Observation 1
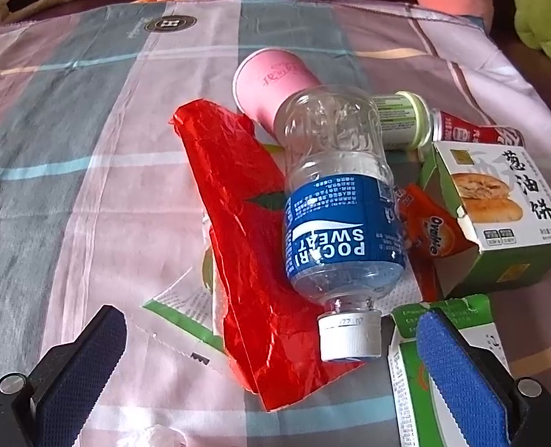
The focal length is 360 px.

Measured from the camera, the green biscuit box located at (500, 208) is 203 millimeters away.
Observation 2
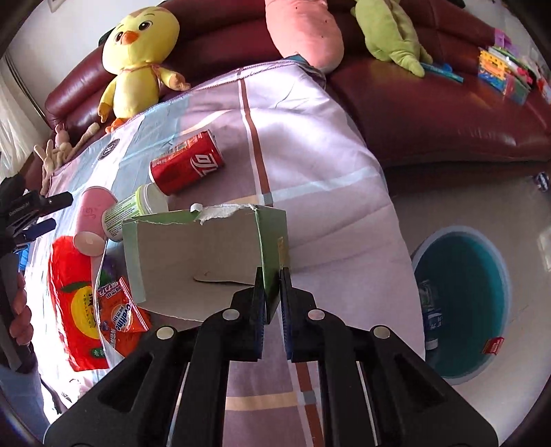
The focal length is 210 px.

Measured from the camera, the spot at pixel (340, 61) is 527 millimeters away.
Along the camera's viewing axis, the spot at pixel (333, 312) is 165 millimeters out.
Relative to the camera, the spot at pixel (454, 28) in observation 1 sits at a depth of 486 millimeters.
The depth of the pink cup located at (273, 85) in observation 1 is 251 millimeters.
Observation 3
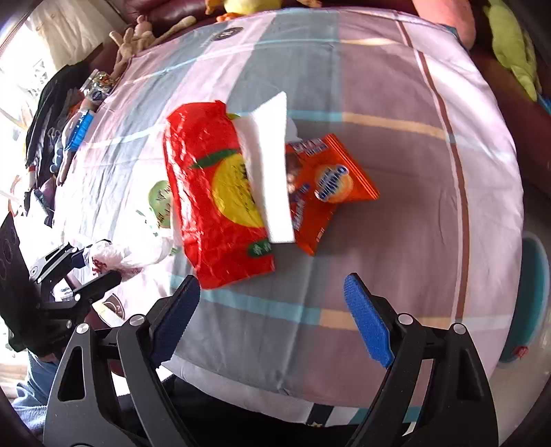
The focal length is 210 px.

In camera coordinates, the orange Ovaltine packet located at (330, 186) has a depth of 160 millimeters.
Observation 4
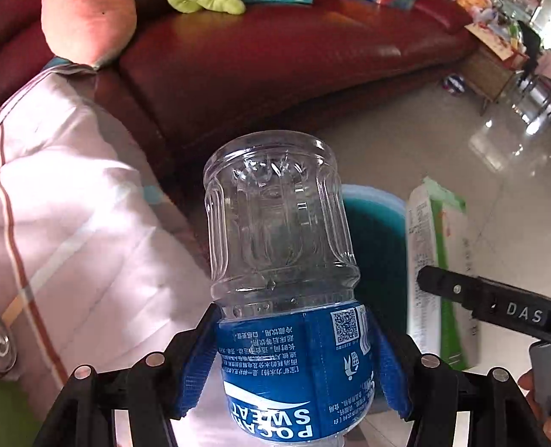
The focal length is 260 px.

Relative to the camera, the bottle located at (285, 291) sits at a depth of 90 millimeters.
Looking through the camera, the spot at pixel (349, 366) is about 77 millimeters away.
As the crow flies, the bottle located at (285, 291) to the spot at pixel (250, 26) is 609 millimeters.
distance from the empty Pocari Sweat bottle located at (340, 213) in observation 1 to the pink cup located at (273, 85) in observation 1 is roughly 131 millimeters
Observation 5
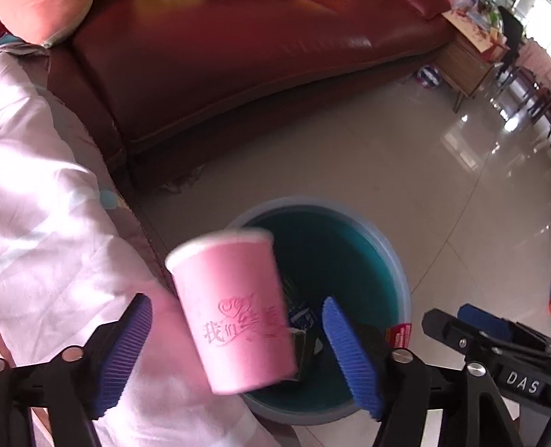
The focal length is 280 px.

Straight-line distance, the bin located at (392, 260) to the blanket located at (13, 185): 389 millimeters.
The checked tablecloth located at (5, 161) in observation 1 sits 288 millimeters from the camera.
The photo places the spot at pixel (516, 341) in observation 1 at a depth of 209 millimeters.
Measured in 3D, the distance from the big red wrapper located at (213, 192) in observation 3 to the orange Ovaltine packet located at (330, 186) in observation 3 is 97 millimeters.
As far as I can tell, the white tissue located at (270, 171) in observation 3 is 172 millimeters from the camera.
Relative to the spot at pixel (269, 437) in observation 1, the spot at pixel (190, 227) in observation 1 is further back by 79 millimeters.
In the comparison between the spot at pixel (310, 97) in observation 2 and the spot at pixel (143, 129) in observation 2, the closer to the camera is the spot at pixel (310, 97) in observation 2.
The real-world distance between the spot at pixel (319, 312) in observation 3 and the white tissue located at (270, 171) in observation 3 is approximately 126 millimeters.
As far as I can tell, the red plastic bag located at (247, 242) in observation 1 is 188 millimeters from the camera.
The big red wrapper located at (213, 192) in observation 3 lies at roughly 177 millimeters from the camera.
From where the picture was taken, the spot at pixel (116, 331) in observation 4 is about 135 millimeters away.
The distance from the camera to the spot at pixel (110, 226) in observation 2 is 213 millimeters.
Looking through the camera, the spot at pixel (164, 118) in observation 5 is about 410 millimeters away.
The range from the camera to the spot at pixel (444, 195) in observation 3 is 159 millimeters.
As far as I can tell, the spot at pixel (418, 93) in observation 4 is 1195 millimeters from the camera.
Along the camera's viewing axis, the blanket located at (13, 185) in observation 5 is 163 millimeters out.
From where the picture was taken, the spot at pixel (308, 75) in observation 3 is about 242 millimeters away.
